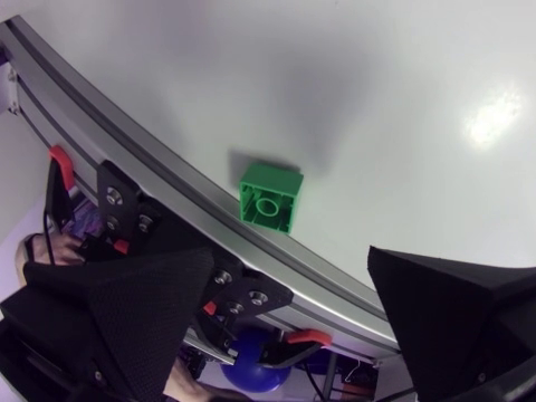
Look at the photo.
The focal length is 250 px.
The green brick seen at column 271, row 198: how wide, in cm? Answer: The green brick seen at column 271, row 198: about 3.3 centimeters.
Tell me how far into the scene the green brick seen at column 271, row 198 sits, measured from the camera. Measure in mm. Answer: The green brick seen at column 271, row 198 sits about 139 millimeters away.
